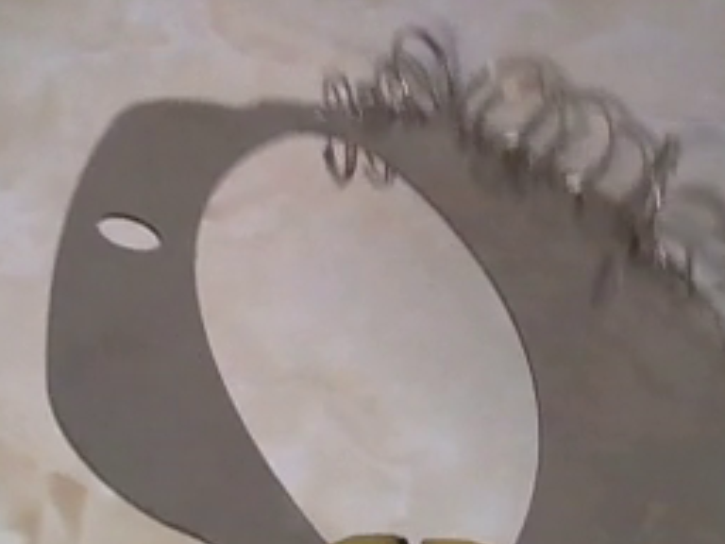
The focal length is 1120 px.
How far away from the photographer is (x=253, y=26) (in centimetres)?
27.6

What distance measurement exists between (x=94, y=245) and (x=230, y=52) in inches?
2.26

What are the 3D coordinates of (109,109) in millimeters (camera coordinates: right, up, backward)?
(-63, 41, -278)

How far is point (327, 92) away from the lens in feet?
0.868

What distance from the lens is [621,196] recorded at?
239mm

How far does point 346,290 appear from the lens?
247 mm

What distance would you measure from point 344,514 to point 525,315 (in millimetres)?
55

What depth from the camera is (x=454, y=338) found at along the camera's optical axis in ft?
0.782

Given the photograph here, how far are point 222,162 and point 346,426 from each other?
0.232ft

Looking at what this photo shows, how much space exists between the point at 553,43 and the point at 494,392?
0.272ft

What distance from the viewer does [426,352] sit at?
0.239m

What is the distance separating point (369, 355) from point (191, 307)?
1.71 inches

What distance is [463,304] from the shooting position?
0.788 feet

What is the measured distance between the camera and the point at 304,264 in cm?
25.2

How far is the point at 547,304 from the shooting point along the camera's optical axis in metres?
0.235

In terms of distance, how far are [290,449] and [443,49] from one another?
3.88 inches

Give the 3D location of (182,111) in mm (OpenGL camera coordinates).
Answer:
(-44, 39, -272)

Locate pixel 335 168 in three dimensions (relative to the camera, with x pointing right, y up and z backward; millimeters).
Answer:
(-6, 24, -258)
